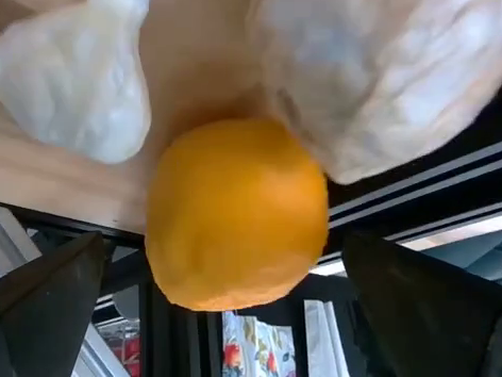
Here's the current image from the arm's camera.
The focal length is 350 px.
depth to the whitish garlic bulb near x=65, y=75 ... 6.1 cm.
gripper line-up move for the whitish garlic bulb near x=65, y=75 ... 3.4 cm to the left, 5.3 cm up.
